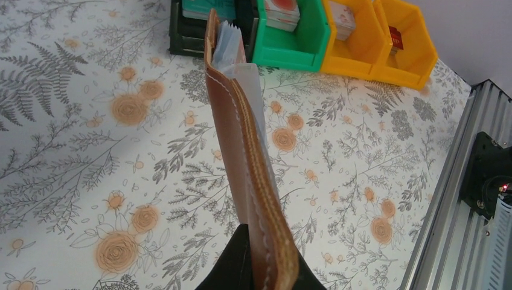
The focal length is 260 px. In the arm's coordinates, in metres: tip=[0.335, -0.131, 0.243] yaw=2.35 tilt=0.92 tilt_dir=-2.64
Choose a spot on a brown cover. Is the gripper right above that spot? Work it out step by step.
Brown cover: at (274, 253)
Where the gripper would land: (195, 257)
Error right in the picture ~ -0.006 m (as if seen from straight overhead; perspective puts the point's pixel right of the landing spot)
Error up in the picture ~ -0.006 m
Picture right, in the arm's axes = (cos(yaw), sin(yaw)) = (cos(2.35), sin(2.35)) = (-0.703, 0.711)
Picture up, in the arm's axes = (-sin(yaw), cos(yaw)) = (-0.711, -0.703)
Move = error right * picture right + error up * picture up = -0.006 * (-0.703, 0.711) + (-0.006) * (-0.711, -0.703) = (0.008, 0.000) m
Target = tip + move = (0.335, -0.131) + (0.008, 0.000) = (0.343, -0.131) m
Distance to move = sqrt(0.008**2 + 0.000**2) = 0.008 m
Lined up (within 0.02 m)? 0.008 < 0.02, so yes
